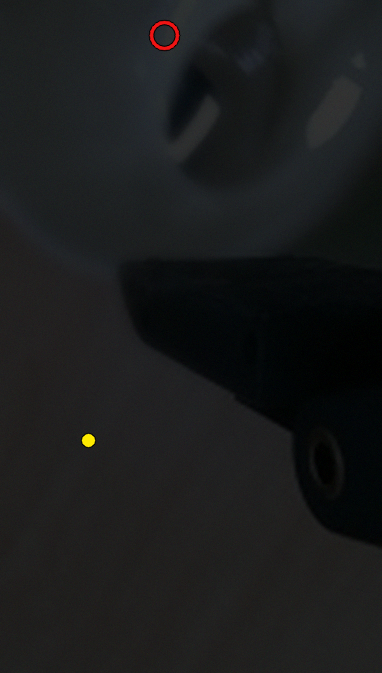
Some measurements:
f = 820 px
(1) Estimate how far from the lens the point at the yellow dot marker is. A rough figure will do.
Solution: Around 0.28 m.
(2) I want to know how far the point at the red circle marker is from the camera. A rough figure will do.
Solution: Around 0.23 m.
